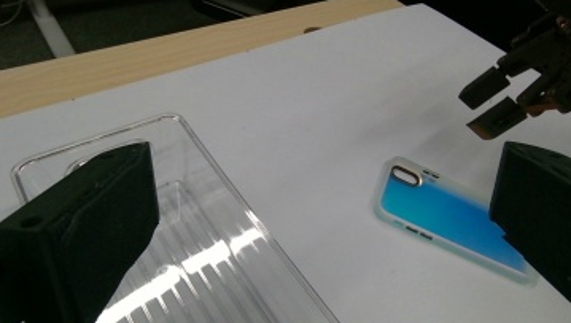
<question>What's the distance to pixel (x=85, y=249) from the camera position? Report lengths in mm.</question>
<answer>The camera is 65 mm from pixel (x=85, y=249).</answer>
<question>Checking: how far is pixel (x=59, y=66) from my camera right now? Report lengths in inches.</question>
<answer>I'd estimate 15.2 in.</answer>
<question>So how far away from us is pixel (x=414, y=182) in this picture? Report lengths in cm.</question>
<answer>33.4 cm, roughly.</answer>
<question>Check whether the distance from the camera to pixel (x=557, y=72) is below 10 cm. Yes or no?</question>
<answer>no</answer>
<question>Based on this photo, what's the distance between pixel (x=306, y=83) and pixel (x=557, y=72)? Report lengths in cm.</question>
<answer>24.3 cm</answer>
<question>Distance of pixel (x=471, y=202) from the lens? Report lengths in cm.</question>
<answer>The depth is 32.8 cm.</answer>
